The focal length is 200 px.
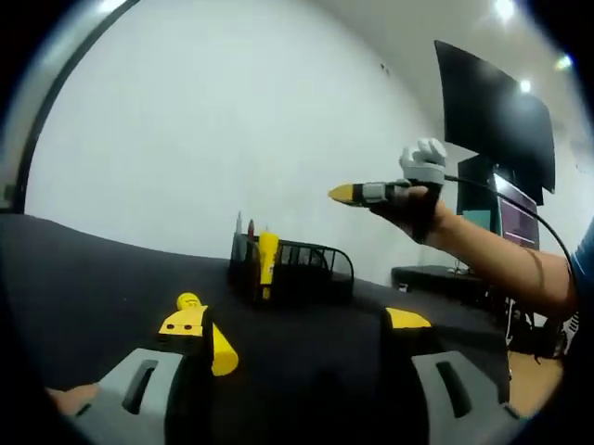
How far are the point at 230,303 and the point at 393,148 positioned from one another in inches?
49.52

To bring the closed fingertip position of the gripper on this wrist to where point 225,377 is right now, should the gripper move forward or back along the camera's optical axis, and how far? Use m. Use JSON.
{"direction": "back", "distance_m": 0.019}

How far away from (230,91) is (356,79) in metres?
0.802

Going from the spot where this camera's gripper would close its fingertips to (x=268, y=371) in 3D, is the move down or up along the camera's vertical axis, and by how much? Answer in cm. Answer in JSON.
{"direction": "down", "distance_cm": 7.4}

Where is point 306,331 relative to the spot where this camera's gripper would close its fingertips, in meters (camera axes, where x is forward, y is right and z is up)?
(0.094, 0.009, -0.085)

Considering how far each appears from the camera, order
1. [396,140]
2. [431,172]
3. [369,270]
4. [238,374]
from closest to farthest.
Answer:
[238,374]
[431,172]
[369,270]
[396,140]

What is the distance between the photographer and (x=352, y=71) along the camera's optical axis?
0.897 metres

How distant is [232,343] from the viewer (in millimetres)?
158

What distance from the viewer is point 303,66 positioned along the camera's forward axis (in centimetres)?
70.3

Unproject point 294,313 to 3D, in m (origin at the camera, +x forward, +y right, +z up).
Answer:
(0.270, -0.010, -0.136)

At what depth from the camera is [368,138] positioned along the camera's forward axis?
95.4cm

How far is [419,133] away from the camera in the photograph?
138.4cm

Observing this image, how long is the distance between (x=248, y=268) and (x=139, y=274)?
198 millimetres

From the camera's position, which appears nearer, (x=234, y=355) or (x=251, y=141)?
(x=234, y=355)

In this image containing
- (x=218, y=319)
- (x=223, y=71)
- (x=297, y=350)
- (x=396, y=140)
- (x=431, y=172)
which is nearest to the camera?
(x=297, y=350)

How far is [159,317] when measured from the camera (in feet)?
0.503

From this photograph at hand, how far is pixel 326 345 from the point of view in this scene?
7.37 inches

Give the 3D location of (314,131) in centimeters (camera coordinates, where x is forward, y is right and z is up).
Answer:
(75.4, 5.3, 37.9)

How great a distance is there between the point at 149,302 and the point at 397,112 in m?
1.628

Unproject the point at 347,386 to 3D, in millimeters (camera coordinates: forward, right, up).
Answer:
(116, 38, -135)

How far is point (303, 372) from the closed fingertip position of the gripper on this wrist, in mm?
80

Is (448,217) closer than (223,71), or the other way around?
(448,217)

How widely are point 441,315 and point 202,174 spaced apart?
70.2 centimetres

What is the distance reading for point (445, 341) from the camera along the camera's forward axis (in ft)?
0.587

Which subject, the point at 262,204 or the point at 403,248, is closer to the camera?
the point at 262,204

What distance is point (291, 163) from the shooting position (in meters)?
0.704

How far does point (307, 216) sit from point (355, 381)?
0.653 meters
